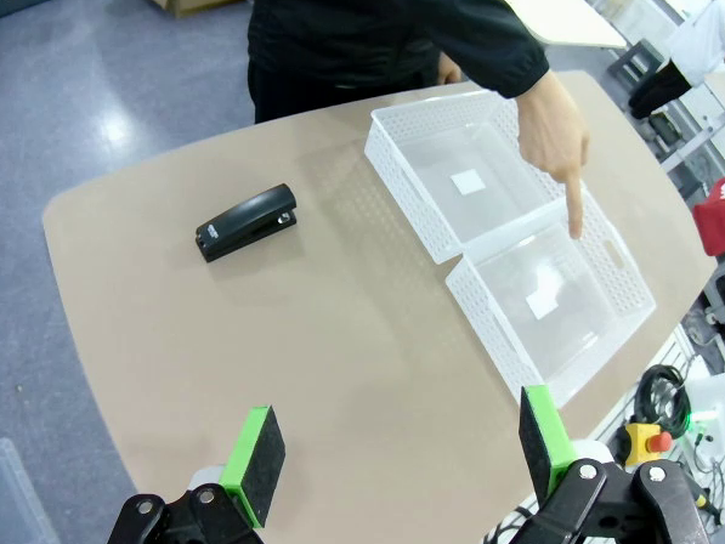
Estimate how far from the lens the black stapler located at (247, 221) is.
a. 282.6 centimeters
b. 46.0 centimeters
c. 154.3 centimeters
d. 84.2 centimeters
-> b.
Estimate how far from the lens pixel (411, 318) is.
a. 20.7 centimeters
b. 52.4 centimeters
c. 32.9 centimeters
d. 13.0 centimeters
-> b.
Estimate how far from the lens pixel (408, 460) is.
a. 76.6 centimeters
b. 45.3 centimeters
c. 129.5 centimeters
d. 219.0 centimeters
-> b.
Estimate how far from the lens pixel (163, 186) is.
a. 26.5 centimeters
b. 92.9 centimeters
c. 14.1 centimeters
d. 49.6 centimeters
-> d.
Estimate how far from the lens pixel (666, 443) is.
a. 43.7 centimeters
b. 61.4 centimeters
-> b.
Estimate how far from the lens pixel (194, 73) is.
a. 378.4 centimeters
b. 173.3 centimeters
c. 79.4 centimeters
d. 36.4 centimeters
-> b.
